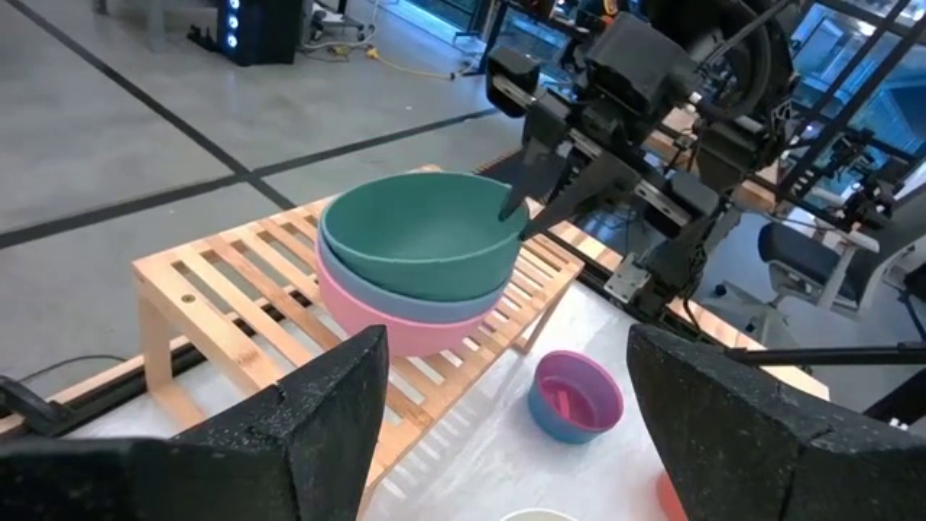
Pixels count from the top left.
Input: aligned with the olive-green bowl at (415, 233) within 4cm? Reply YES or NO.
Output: NO
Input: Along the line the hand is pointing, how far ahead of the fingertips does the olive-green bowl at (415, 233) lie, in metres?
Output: about 0.285m
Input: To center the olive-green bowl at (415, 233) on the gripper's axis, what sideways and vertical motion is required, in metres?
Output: 0.055m to the left, 0.054m down
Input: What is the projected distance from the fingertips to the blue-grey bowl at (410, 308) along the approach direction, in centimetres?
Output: about 18.1cm
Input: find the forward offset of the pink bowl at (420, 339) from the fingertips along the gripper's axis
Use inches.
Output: about 7.7in
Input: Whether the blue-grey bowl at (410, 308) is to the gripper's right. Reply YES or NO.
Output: NO
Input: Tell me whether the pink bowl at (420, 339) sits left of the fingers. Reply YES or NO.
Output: YES
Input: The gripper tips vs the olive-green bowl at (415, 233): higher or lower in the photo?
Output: lower
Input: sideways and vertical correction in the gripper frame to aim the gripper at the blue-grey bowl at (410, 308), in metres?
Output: 0.048m to the left, 0.075m down
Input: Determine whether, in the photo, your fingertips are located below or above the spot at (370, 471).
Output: above
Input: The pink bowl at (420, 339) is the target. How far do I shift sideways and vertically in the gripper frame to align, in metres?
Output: 0.044m to the left, 0.106m down
